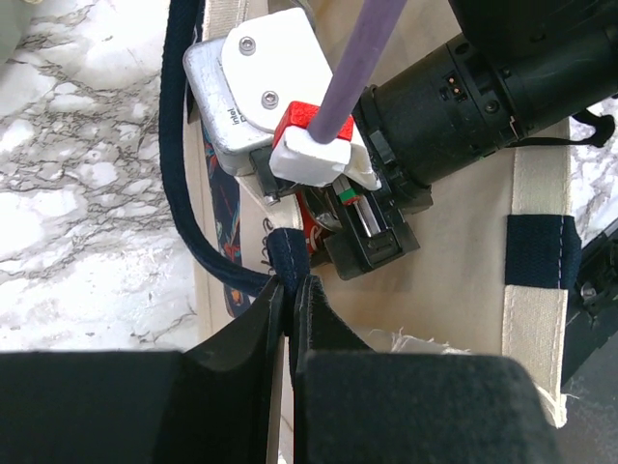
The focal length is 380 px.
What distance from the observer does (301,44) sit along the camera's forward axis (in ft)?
0.397

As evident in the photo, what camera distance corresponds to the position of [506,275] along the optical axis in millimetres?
215

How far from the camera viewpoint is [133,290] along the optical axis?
0.335 metres

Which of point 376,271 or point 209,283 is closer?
point 376,271

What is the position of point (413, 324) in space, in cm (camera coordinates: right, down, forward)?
(7.4, 6.3, 27.5)

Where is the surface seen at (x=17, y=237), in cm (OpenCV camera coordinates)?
(-24.3, 0.0, 30.8)

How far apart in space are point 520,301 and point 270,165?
6.71 inches

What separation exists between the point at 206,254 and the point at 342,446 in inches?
5.69

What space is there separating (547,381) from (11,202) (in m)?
0.401

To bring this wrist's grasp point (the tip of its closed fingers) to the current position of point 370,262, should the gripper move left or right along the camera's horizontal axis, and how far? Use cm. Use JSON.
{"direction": "right", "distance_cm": 3.2}

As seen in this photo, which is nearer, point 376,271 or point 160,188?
point 376,271

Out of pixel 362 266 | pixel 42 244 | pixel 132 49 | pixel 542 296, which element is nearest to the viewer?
pixel 362 266

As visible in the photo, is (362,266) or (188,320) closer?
(362,266)

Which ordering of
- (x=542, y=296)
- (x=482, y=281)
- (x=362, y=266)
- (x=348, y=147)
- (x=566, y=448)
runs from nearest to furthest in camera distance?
(x=348, y=147), (x=362, y=266), (x=542, y=296), (x=482, y=281), (x=566, y=448)

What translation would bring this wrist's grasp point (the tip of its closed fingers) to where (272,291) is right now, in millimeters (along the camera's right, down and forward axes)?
(-6, -1, -27)

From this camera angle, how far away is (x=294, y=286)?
0.129 m

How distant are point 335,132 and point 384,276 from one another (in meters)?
0.227

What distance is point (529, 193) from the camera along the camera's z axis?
0.683 ft

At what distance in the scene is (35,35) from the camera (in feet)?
1.082

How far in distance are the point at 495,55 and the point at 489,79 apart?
0.011 metres

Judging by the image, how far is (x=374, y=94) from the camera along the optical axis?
183mm

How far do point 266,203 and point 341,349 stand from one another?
0.071 m

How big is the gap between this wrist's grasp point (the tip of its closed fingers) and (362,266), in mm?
34

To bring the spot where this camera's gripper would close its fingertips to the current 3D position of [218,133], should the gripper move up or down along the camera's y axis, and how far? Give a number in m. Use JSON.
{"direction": "up", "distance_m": 0.050}

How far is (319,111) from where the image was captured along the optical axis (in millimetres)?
94

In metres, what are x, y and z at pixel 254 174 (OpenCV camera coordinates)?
(-0.020, -0.022, 0.131)

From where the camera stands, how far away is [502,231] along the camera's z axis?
0.721 ft
